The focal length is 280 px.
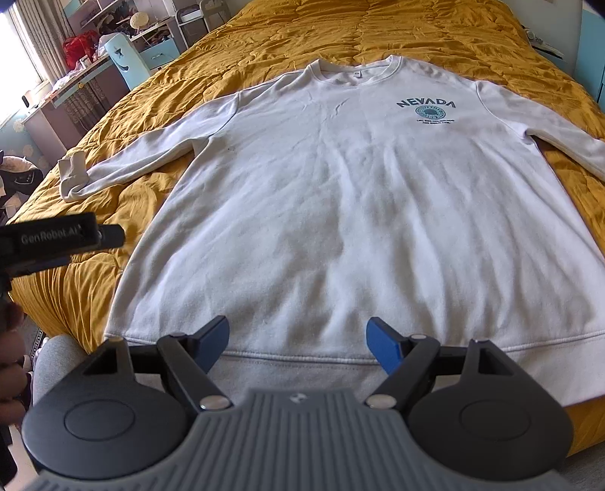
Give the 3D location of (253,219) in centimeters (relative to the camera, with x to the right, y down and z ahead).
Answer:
(-4.3, -3.3, 26.5)

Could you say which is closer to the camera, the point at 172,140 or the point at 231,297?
the point at 231,297

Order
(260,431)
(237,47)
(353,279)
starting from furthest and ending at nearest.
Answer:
(237,47) > (353,279) > (260,431)

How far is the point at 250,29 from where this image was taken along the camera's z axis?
3.348ft

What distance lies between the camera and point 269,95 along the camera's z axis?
47.1 centimetres

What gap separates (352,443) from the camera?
44 millimetres

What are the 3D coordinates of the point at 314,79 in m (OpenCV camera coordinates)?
(0.031, -0.342, 0.478)

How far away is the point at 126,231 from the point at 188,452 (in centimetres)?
32.9

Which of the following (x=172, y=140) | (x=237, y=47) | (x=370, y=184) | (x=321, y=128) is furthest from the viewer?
(x=237, y=47)

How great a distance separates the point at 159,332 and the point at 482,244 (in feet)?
0.876

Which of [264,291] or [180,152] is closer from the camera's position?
[264,291]

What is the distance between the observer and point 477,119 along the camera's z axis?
32.7 cm

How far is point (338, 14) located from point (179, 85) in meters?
0.921

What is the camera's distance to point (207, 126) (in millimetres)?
441

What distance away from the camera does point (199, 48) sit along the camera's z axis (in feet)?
3.011

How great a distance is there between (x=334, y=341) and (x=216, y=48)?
3.977ft

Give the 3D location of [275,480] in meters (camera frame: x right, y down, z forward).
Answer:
(-0.004, 0.037, 0.035)

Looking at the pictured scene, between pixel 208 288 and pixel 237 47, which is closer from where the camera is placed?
pixel 208 288

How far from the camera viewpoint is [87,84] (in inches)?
66.43

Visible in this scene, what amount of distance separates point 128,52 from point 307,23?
2.731 ft

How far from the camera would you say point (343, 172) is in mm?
296

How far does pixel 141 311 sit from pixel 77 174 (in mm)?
432

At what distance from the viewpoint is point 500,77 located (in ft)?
1.400
